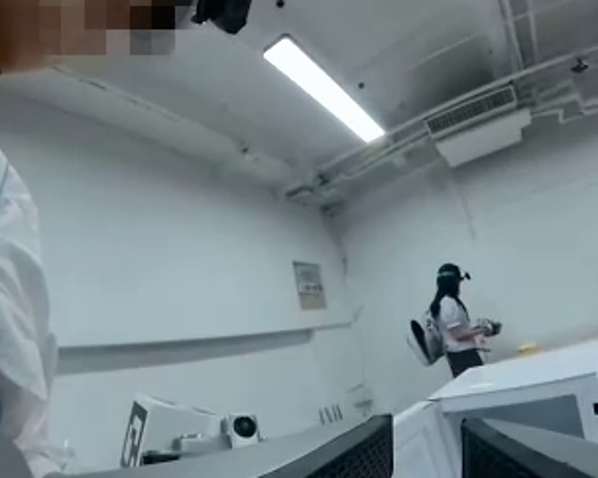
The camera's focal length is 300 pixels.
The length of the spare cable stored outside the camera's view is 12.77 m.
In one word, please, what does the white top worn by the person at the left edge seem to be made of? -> Fabric
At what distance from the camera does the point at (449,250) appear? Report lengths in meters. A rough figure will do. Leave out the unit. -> 2.9
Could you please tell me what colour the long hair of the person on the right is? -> The person's long hair is black.
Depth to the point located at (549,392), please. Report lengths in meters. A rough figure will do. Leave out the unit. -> 0.3
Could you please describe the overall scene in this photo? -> The photo shows an indoor room with pale walls, seen from a low, tilted angle. A person wearing a cap and carrying a bag on their back stands on the right, holding something in front of them, while part of another person in a light top is visible at the left edge. A lit ceiling lamp and exposed pipes are overhead, and some equipment and light-coloured surfaces are in the lower part of the view.
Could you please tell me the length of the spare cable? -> It is 12.77 m.
